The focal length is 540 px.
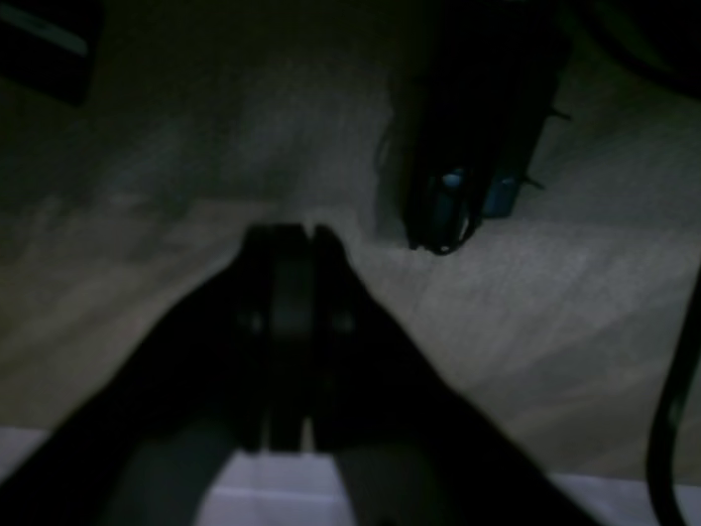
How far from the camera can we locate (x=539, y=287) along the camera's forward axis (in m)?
0.756

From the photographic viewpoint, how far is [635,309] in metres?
0.787

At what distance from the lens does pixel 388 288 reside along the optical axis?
0.737 meters

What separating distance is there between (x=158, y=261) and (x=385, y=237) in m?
0.294

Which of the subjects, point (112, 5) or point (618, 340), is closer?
point (112, 5)

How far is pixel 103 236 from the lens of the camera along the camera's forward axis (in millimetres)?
650

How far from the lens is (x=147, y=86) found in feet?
1.774

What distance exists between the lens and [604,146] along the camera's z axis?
0.630m

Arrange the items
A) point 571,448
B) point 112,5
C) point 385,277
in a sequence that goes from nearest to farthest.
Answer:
point 112,5 < point 385,277 < point 571,448

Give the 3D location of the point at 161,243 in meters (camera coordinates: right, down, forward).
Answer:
(-0.242, -0.025, 0.664)

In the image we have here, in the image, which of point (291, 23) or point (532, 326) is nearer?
point (291, 23)

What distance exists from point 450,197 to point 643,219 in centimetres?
25.1

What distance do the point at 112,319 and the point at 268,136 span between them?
0.368m

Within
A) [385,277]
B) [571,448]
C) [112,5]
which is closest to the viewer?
[112,5]

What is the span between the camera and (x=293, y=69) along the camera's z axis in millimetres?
545

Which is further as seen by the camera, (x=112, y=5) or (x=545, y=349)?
(x=545, y=349)

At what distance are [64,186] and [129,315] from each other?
0.214 m

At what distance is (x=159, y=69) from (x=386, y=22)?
0.742ft

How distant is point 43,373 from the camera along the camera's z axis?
2.637ft

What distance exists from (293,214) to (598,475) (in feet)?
2.669

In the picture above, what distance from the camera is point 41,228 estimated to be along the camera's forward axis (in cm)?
63.3

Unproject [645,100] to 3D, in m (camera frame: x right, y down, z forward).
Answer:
(0.297, -0.164, 0.602)

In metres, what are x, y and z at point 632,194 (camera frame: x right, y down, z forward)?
(0.319, -0.078, 0.671)
